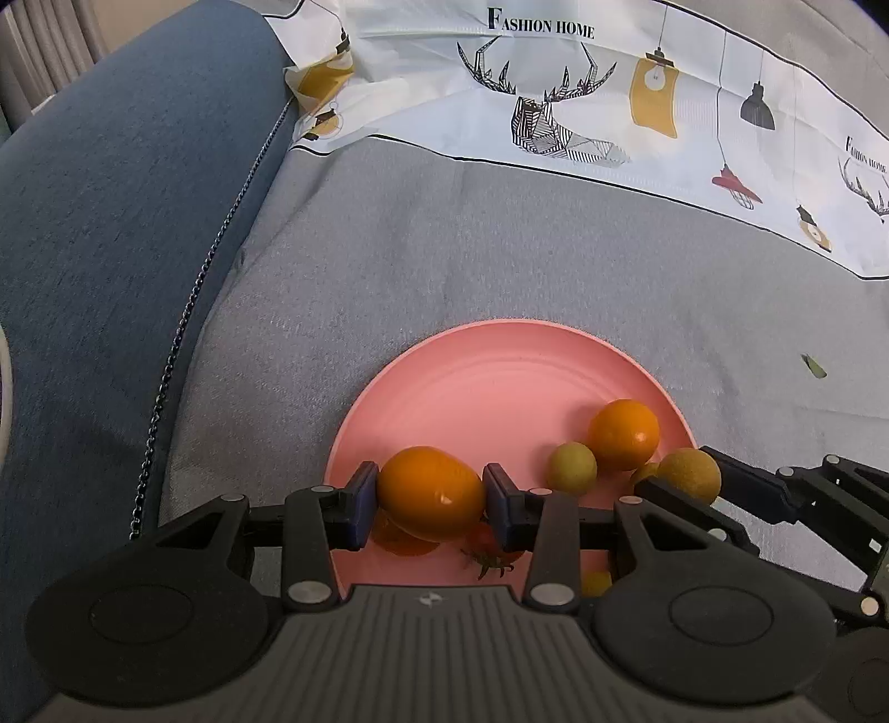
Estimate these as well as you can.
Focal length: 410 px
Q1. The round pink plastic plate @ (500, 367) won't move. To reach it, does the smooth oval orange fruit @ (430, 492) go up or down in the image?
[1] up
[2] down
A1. 1

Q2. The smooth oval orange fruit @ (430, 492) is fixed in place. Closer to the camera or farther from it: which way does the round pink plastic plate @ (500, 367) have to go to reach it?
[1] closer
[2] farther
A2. 1

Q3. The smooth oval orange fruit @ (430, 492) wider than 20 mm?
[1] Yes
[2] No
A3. 1

